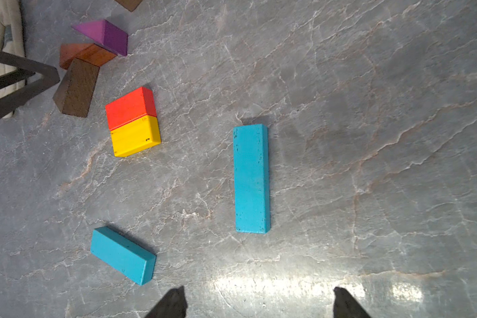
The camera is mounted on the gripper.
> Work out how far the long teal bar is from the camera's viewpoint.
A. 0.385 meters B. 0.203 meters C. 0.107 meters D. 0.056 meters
B
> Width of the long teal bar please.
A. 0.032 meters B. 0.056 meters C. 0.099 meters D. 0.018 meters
A
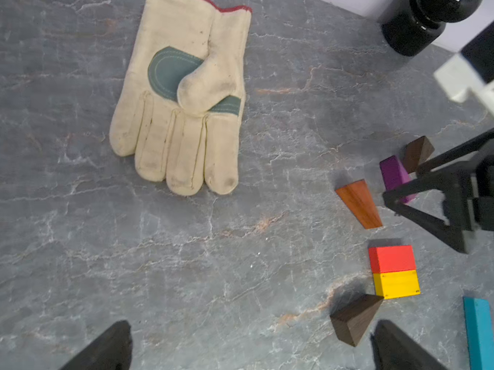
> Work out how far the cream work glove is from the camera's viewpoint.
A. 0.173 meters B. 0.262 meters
B
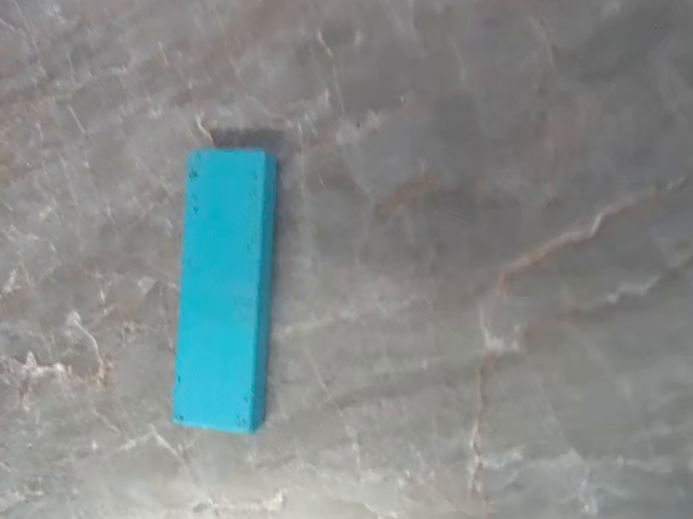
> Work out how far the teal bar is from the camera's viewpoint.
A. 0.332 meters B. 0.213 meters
B
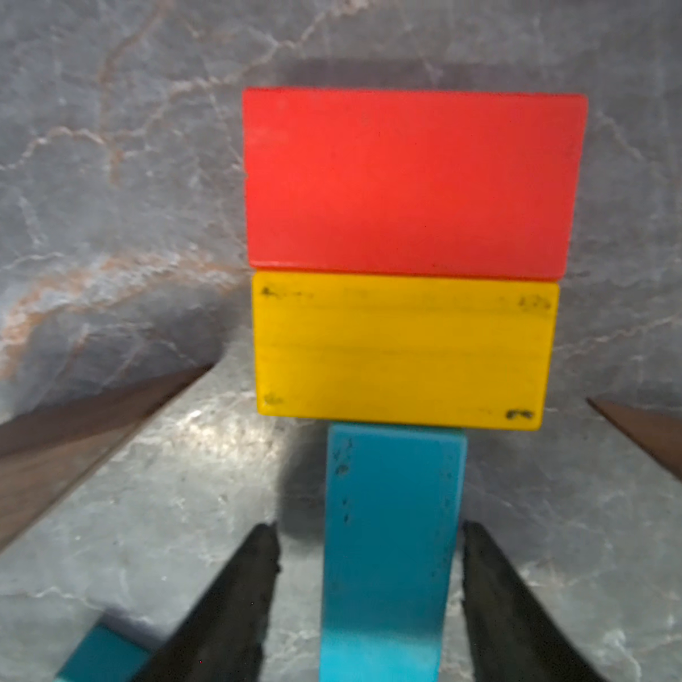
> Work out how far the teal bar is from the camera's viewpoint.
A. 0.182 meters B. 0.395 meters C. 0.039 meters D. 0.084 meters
D
